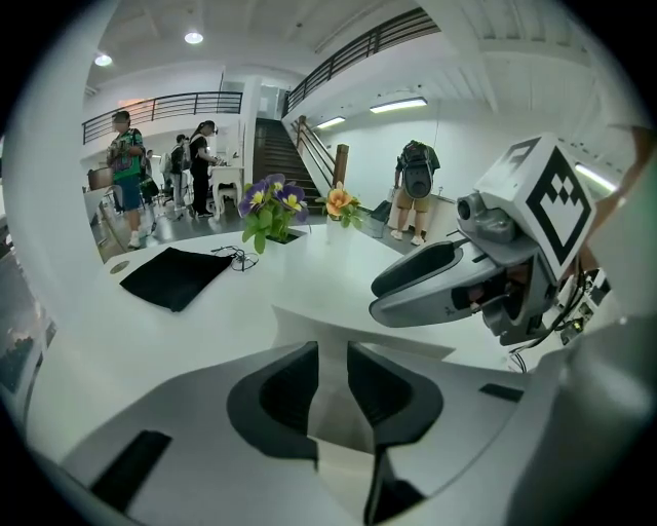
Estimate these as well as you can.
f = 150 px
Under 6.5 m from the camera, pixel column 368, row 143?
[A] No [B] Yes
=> [B] Yes
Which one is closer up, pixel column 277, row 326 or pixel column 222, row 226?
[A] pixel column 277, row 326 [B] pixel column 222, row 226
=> [A] pixel column 277, row 326
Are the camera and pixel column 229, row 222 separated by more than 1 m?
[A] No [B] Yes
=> [B] Yes
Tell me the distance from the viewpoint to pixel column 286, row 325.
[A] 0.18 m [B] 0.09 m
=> [A] 0.18 m
